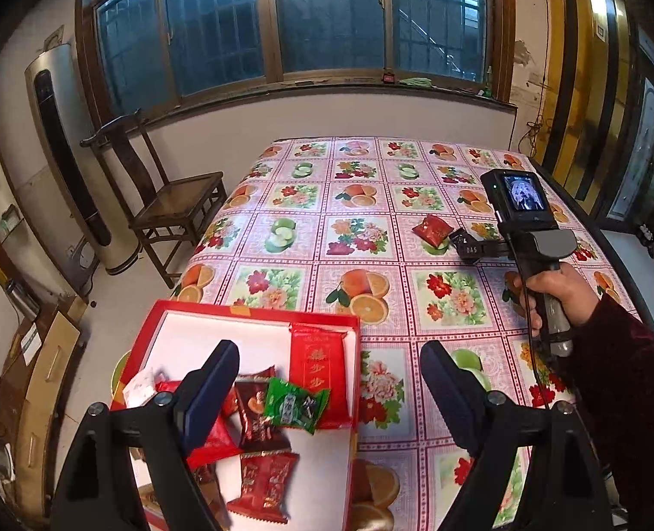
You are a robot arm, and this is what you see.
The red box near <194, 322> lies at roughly 302mm from the camera.
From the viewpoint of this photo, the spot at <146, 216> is 1037mm away.
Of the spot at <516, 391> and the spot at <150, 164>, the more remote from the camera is the spot at <150, 164>.
